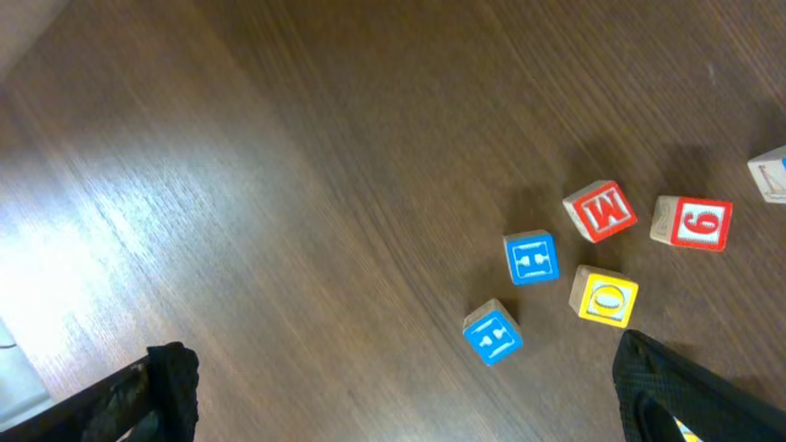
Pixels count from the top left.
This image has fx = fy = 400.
Input: Sideways distance, fingertips to the red numeral cube seen at [694, 224]? Measure in inches.
Output: Right 7.2 inches.
